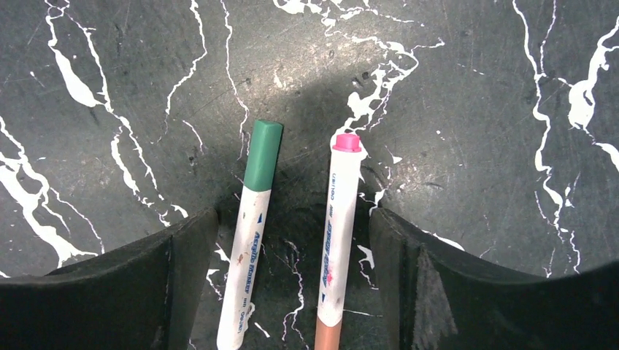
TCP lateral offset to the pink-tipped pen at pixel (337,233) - 2 cm to the right
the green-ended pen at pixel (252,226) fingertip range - 2 cm
